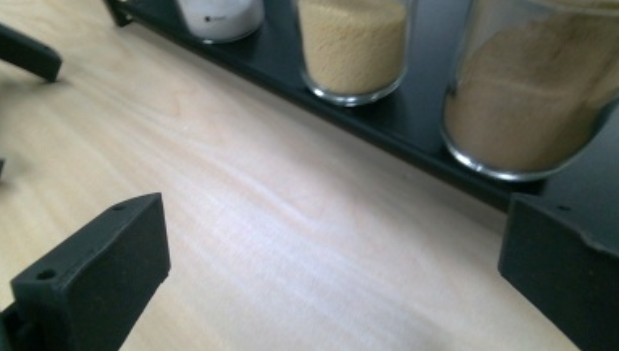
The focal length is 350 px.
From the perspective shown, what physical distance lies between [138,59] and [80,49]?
0.054 metres

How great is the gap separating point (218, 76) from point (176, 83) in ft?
0.084

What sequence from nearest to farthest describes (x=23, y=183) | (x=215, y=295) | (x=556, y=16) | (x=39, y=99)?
(x=556, y=16) → (x=215, y=295) → (x=23, y=183) → (x=39, y=99)

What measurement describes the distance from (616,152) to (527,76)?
0.264ft

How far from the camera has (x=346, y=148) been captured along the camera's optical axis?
17.5cm

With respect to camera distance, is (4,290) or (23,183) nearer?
(4,290)

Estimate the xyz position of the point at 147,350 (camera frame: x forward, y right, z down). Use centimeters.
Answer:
(12.0, -5.7, 6.1)

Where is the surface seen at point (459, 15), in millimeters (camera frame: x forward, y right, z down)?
(239, 101, -107)

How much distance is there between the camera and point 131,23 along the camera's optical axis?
10.36 inches

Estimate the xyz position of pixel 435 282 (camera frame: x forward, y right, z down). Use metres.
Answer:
(0.133, 0.048, 0.040)

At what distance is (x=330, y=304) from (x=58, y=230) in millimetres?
123

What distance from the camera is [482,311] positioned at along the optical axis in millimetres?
126

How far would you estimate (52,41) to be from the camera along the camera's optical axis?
257 mm

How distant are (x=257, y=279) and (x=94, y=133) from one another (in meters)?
0.130

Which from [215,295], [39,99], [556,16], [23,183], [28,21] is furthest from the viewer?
[28,21]

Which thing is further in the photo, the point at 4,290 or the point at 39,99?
the point at 39,99

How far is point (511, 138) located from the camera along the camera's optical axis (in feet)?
0.443

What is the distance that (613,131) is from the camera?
0.167 metres

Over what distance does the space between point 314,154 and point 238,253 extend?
60 millimetres

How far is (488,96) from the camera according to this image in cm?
13.0

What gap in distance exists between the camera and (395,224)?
148 millimetres

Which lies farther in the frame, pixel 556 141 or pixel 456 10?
pixel 456 10

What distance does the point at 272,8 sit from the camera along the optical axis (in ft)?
0.822
